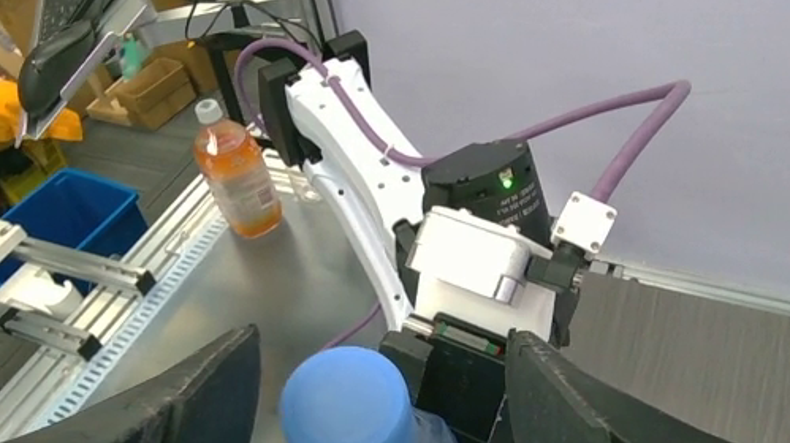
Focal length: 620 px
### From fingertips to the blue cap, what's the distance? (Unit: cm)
1.7 centimeters

